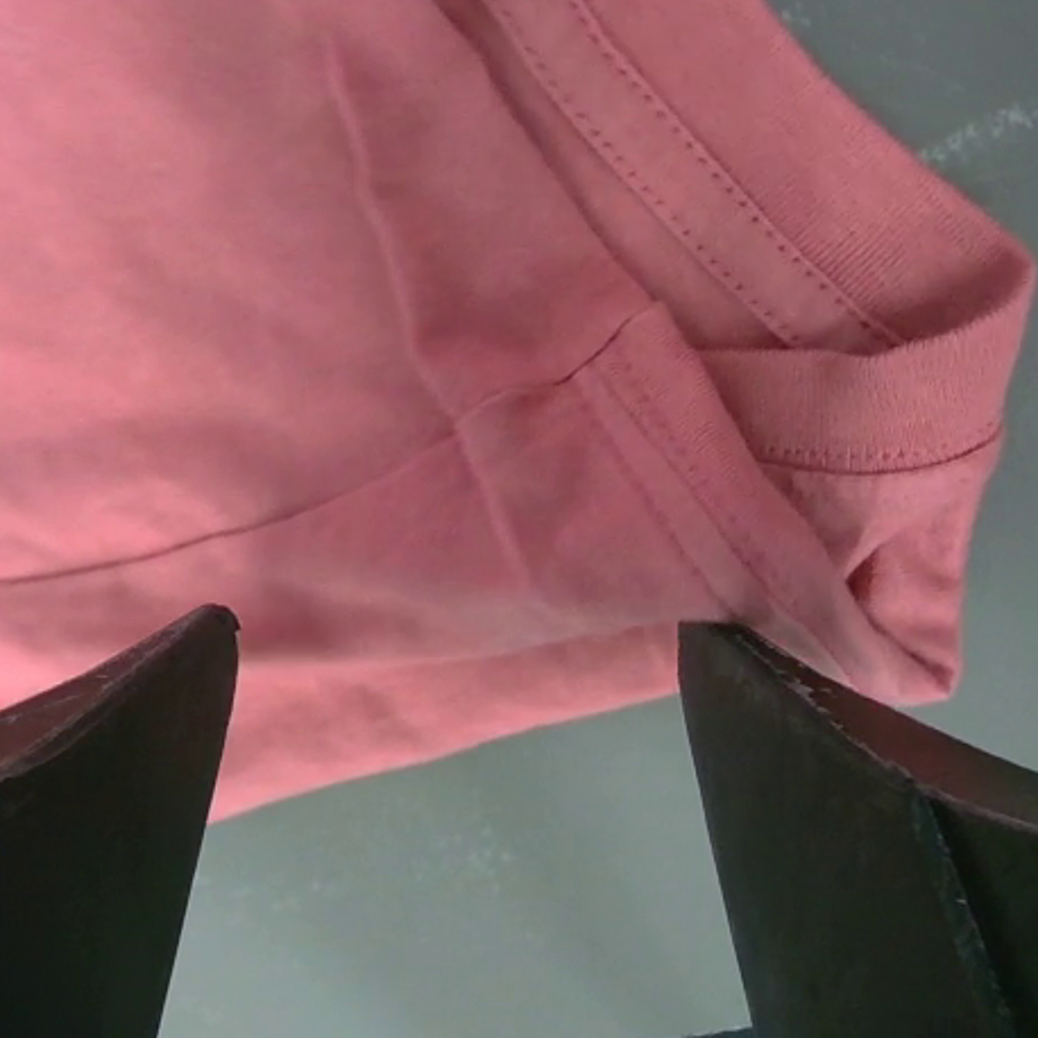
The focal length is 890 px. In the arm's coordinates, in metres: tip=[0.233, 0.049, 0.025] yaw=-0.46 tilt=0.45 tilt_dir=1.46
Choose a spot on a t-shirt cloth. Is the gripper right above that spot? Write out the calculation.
T-shirt cloth: at (481, 329)
Where the gripper would land: (455, 622)
Gap right in the image ≈ 0.003 m
Gap up in the image ≈ 0.048 m
Image right, in the arm's axes = (cos(yaw), sin(yaw)) = (cos(-0.46), sin(-0.46)) = (0.896, -0.444)
Image up, in the arm's axes = (-sin(yaw), cos(yaw)) = (0.444, 0.896)
Move = gap right * image right + gap up * image up = 0.003 * (0.896, -0.444) + 0.048 * (0.444, 0.896) = (0.024, 0.042) m
Target = tip + move = (0.233, 0.049) + (0.024, 0.042) = (0.257, 0.091) m
Distance to move = sqrt(0.024^2 + 0.042^2) = 0.048 m
Lined up (within 0.02 m)? 0.048 >= 0.02, so no
